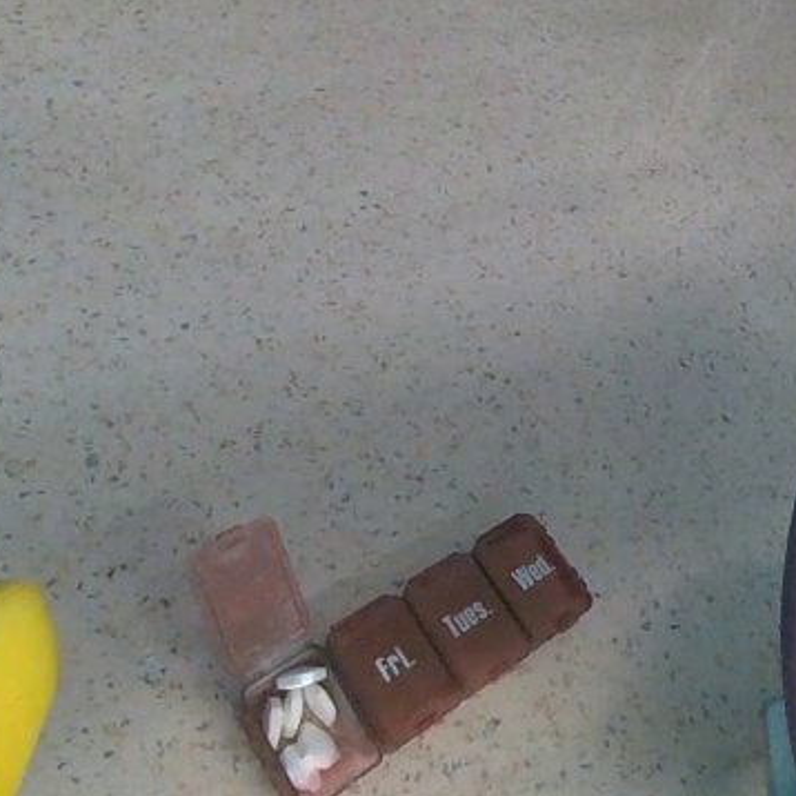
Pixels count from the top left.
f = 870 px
Q: To pick up the lid seen at 241,572, how wide is it across in millimetres? Format: JSON
A: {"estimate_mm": 26}
Q: please estimate depth for the lid seen at 241,572
(Unit: millimetres) Format: JSON
A: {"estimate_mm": 242}
Q: What depth would a depth sensor at the camera report for the pill organiser seen at 410,652 in millimetres? Format: JSON
A: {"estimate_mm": 258}
Q: If I drew a straight line from the pill organiser seen at 410,652 to the lid seen at 241,572, how long would it be in millimetres? Format: JSON
A: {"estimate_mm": 57}
